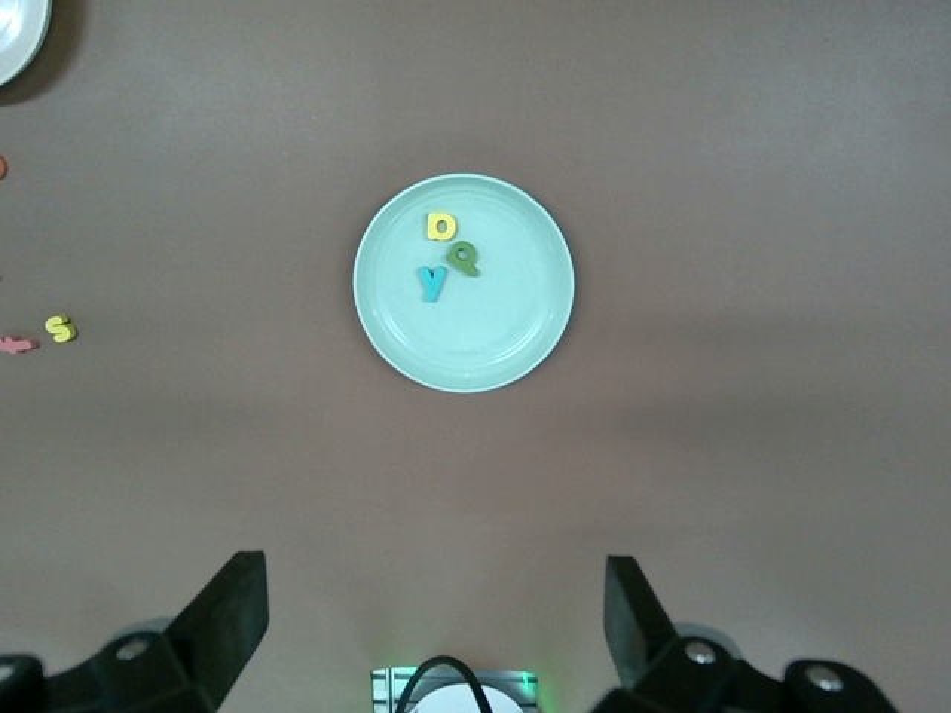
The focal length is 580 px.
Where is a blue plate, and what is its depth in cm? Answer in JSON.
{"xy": [453, 330], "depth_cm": 55.2}
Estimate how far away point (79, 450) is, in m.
0.598
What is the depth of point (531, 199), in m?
0.494
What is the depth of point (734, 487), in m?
0.600
